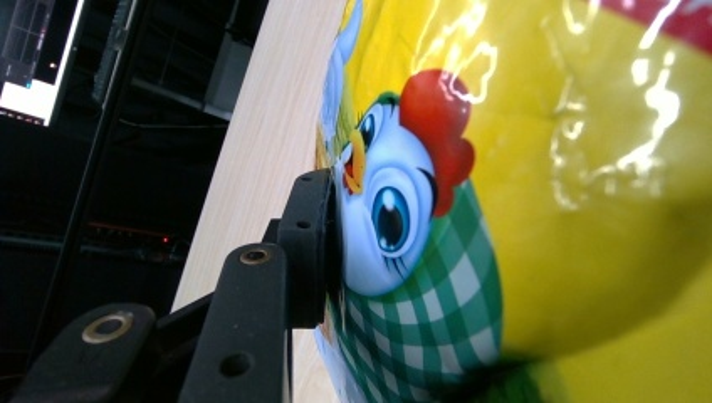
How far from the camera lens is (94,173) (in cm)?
114.4

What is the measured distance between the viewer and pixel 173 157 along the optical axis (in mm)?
1777

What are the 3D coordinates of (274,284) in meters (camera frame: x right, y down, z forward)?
(-0.015, 0.016, 0.070)

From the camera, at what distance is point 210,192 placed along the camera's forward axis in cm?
50.1

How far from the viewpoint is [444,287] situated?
0.205ft

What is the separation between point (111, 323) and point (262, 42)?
48.6 centimetres

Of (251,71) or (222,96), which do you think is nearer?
(251,71)

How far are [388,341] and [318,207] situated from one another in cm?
3.7

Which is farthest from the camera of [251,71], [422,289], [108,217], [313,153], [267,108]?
[108,217]

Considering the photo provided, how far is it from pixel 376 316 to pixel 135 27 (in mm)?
1334

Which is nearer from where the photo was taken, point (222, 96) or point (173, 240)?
point (222, 96)

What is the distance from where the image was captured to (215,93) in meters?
1.583

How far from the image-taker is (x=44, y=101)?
1.282 m

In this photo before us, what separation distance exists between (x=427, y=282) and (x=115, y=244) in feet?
6.773

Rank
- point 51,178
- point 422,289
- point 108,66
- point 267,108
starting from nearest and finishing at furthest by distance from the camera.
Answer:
point 422,289
point 267,108
point 108,66
point 51,178

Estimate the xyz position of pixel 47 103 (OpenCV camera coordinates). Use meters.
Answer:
(-1.091, -0.348, 1.287)

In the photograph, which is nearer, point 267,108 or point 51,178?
point 267,108

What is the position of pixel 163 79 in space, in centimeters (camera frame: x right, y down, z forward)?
(-76.4, -48.7, 145.5)

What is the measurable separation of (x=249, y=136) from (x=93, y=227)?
1.666m

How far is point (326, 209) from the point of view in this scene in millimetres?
95

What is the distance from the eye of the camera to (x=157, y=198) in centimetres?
179.3

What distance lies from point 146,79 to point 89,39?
27.1cm

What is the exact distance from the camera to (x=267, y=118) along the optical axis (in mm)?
407
